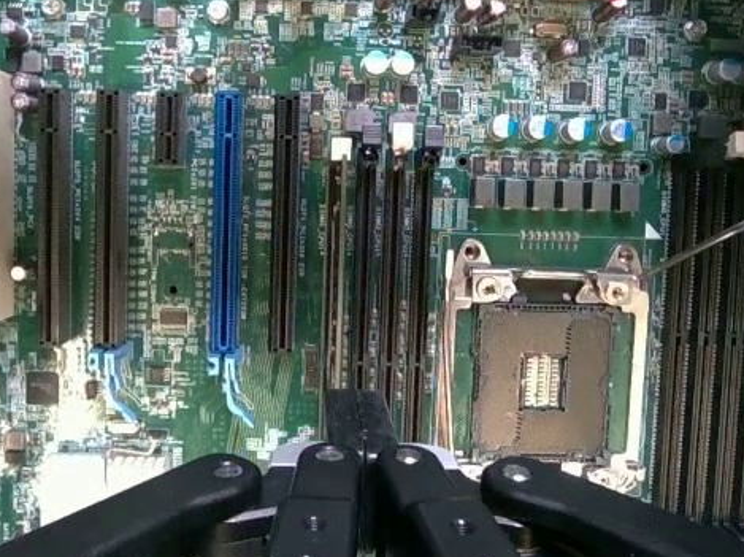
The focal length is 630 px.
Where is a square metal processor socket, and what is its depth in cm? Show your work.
Pixel: (543, 375)
Edge pixels: (477, 378), (606, 385)
Size in pixels = √((606 - 477)² + (385 - 378)²) = 129 px
Real size ≈ 4.7 cm
Depth = focal length × real size / size in pixels = 630 × 4.7 / 129 = 23.0 cm
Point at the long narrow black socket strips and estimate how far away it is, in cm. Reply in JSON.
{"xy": [365, 262], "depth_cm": 22.2}
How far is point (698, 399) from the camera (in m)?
0.225
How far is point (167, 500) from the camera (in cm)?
9.3
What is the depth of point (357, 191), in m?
0.219
